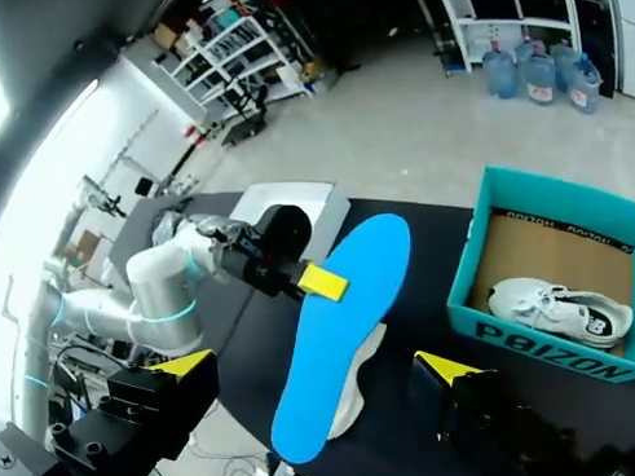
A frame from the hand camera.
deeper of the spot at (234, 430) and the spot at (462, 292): the spot at (234, 430)
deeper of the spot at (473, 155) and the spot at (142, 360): the spot at (142, 360)
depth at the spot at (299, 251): 0.35 metres
